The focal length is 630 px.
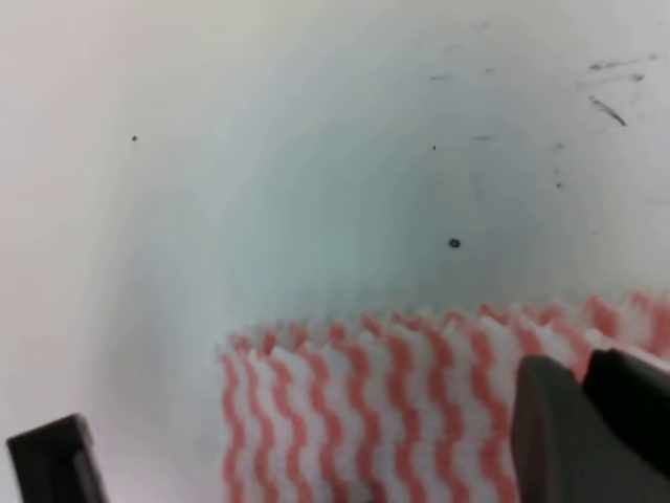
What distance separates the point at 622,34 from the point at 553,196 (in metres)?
0.053

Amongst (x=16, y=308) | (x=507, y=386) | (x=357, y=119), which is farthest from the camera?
(x=16, y=308)

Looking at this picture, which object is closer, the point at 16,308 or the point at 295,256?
the point at 295,256

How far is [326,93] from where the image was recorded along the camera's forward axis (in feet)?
0.809

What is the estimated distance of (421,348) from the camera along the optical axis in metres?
0.213

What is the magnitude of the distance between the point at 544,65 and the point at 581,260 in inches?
2.53

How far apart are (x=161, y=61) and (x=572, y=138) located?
0.187 m

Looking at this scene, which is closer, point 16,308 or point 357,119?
point 357,119

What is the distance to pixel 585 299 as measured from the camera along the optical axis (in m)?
0.191

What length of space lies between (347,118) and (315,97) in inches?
0.70

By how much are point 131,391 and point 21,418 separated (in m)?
0.075

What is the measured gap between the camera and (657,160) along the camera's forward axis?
185 mm

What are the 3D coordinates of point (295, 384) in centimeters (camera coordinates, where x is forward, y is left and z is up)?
(23.2, 1.0, -4.1)

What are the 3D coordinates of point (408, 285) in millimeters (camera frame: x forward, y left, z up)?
(219, -30, -5)

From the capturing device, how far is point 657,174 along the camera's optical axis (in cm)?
18.5

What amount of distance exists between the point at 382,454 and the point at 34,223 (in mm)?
220

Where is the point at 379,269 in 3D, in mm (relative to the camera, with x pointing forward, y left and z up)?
(226, -20, 0)

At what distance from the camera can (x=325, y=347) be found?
0.230m

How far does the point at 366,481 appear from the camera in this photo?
0.701ft

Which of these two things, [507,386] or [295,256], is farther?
[295,256]

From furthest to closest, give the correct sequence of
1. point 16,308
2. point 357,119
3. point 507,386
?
point 16,308 > point 357,119 > point 507,386

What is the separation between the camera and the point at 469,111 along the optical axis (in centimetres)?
21.6

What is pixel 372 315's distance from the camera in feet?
0.736
